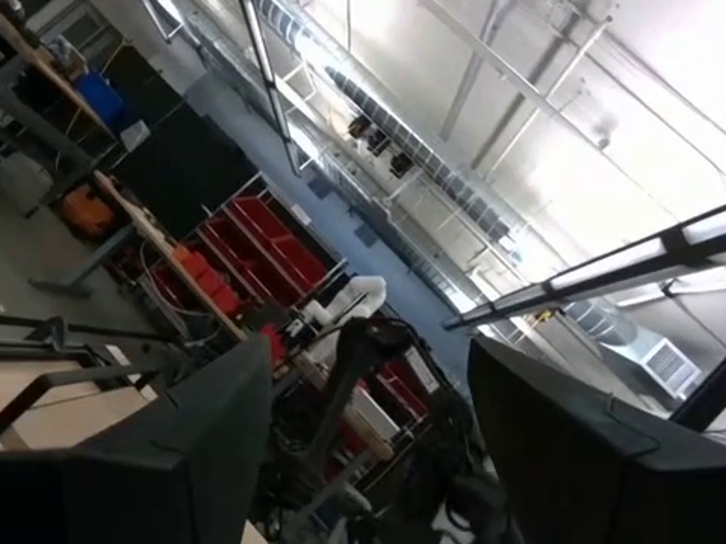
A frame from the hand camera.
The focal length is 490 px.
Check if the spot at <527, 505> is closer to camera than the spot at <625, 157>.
yes
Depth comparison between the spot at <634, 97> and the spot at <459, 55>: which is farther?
the spot at <459, 55>
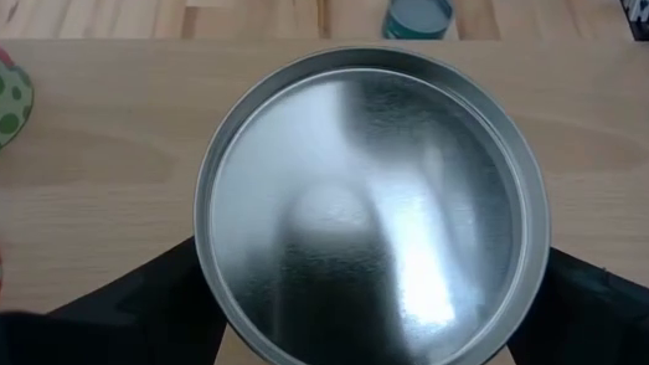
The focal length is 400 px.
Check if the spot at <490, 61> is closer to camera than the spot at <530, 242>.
no
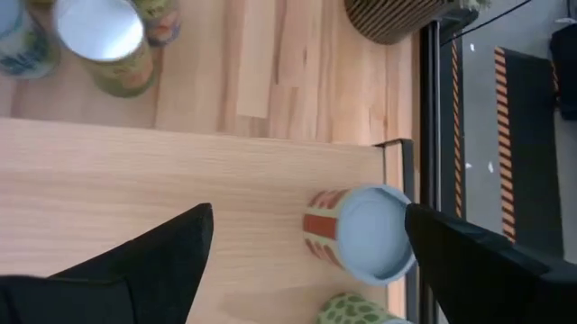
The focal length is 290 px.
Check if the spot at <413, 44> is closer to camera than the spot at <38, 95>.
no
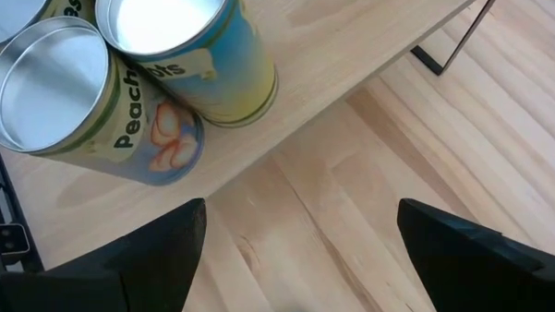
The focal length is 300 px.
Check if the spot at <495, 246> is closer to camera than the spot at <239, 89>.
yes
